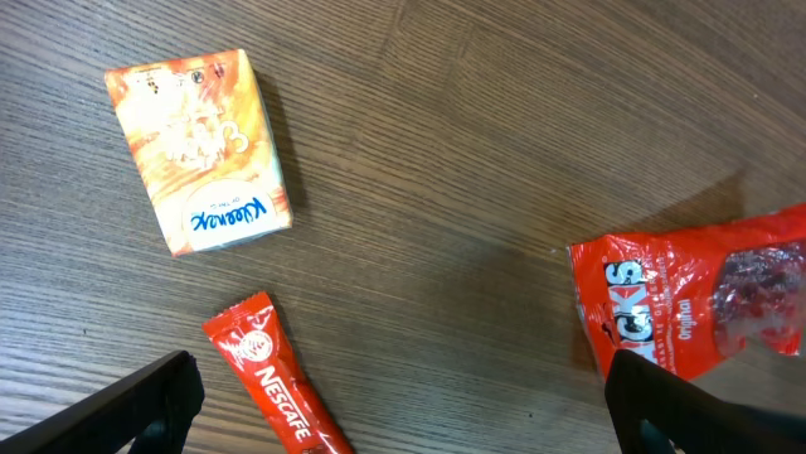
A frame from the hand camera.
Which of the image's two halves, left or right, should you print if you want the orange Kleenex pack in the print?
left
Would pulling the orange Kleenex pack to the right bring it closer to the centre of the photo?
yes
